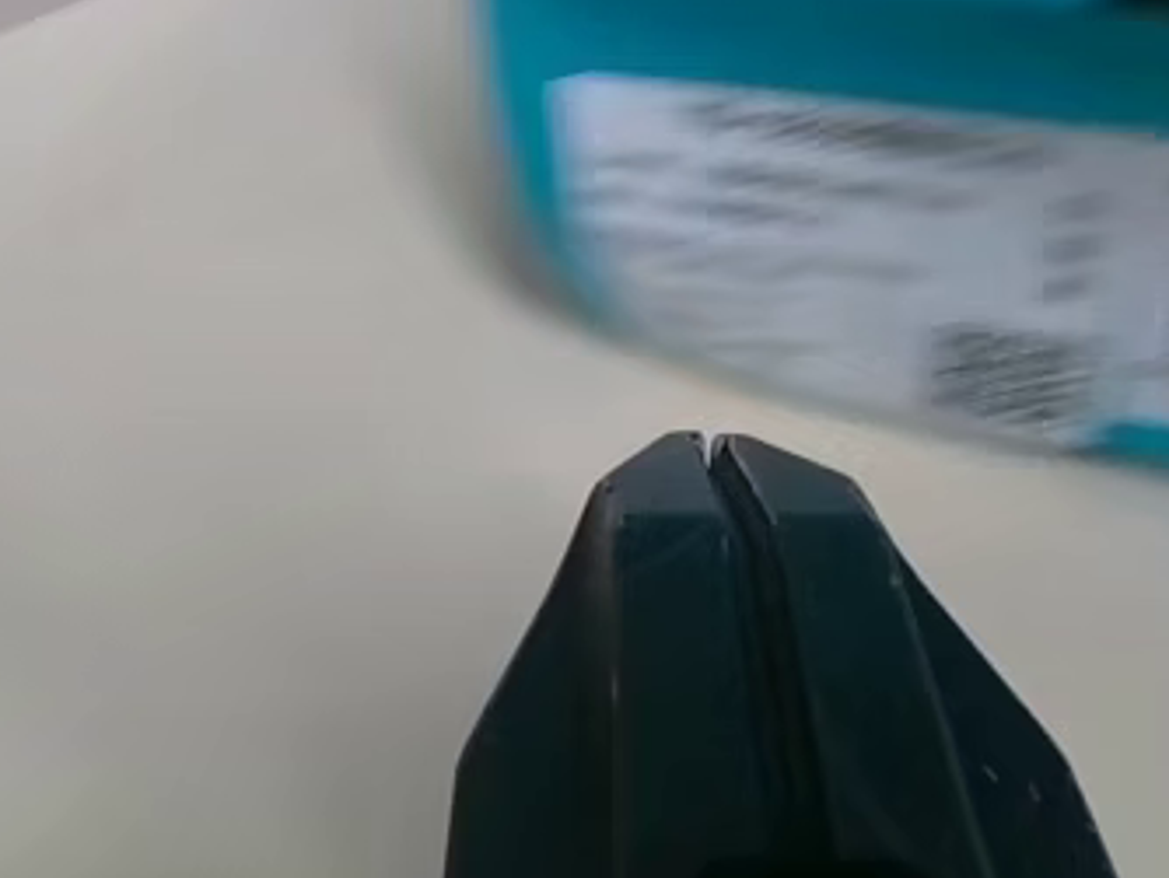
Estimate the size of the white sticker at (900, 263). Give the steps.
Actual span ≈ 5.4 cm
Edges: (568, 218), (1119, 294)
Span in pixels = √((1119 − 568)² + (294 − 218)²) = 556 px
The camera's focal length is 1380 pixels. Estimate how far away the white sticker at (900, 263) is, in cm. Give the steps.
Distance from the camera = focal length × actual span / span in pixels = 1380 × 5.4 / 556 = 13.4 cm
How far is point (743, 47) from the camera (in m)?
0.117
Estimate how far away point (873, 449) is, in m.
0.152
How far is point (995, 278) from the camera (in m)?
0.129
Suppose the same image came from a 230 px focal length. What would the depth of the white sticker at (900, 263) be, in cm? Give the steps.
Distance from the camera = focal length × actual span / span in pixels = 230 × 5.4 / 556 = 2.2 cm
